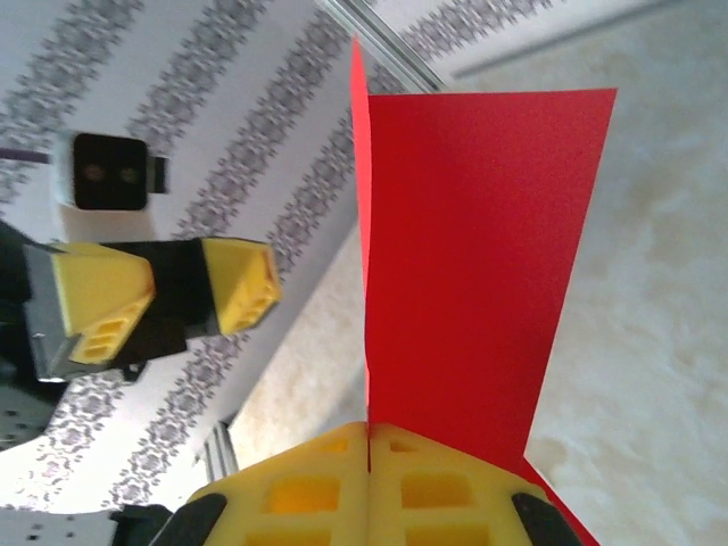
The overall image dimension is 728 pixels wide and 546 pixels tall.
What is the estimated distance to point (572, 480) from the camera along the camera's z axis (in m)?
0.28

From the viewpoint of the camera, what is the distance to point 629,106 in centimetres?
40.5

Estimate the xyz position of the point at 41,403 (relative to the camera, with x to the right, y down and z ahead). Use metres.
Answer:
(-0.214, 0.083, 0.294)

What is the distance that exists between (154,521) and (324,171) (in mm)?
579

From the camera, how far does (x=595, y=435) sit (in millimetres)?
284

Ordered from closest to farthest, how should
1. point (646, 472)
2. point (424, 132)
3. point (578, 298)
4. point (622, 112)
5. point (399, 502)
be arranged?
point (399, 502) < point (424, 132) < point (646, 472) < point (578, 298) < point (622, 112)

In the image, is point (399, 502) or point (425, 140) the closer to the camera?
point (399, 502)

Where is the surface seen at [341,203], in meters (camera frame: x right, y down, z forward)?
(-0.041, -0.138, 0.824)

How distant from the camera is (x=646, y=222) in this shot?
1.087 feet

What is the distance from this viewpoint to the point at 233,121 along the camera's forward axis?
2.383 ft

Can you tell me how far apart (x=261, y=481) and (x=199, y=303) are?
0.22 meters

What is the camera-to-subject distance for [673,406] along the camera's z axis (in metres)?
0.26

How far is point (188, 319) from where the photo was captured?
27.1cm

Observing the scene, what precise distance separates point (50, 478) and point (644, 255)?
0.88 metres

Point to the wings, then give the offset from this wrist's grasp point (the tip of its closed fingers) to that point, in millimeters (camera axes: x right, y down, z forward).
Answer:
[478,250], offset (29, -42, 21)

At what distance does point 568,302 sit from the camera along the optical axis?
35.2 cm

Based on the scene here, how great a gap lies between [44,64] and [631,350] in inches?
30.65

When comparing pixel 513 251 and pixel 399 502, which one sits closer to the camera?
pixel 399 502
